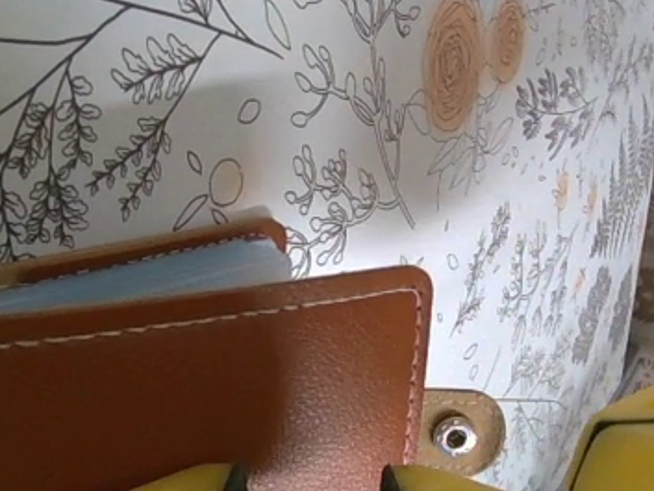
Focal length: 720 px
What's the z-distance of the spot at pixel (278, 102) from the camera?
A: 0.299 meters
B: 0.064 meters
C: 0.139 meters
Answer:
C
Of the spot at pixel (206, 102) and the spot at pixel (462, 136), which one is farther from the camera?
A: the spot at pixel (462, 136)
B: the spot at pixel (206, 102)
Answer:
A
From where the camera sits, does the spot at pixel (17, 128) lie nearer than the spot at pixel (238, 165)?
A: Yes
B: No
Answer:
A
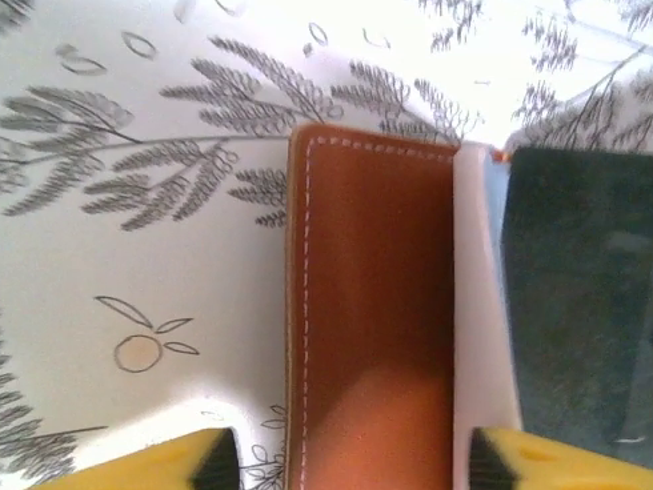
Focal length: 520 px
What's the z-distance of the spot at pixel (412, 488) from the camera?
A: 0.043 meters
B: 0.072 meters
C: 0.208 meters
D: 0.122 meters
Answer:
D
